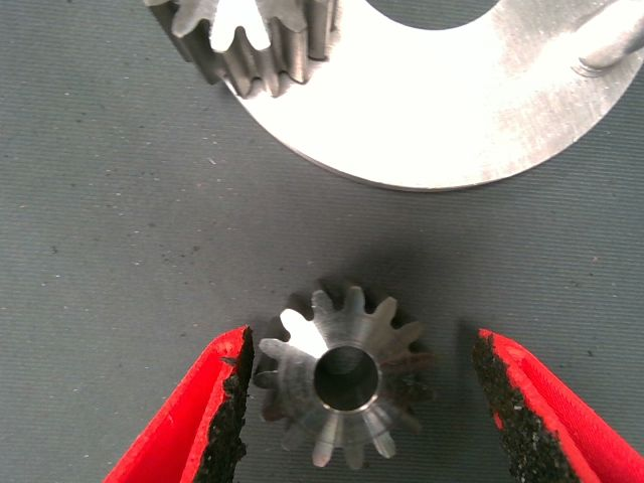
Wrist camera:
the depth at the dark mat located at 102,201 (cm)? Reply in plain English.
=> Looking through the camera, the dark mat located at 102,201 is about 11.2 cm away.
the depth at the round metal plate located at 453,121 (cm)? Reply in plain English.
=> Looking through the camera, the round metal plate located at 453,121 is about 10.9 cm away.
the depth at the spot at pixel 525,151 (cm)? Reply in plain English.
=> Looking through the camera, the spot at pixel 525,151 is about 11.0 cm away.
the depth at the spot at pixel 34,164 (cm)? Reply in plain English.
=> Looking through the camera, the spot at pixel 34,164 is about 11.1 cm away.
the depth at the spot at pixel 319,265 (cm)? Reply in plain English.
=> Looking through the camera, the spot at pixel 319,265 is about 11.5 cm away.
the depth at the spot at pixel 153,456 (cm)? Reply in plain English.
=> Looking through the camera, the spot at pixel 153,456 is about 6.3 cm away.
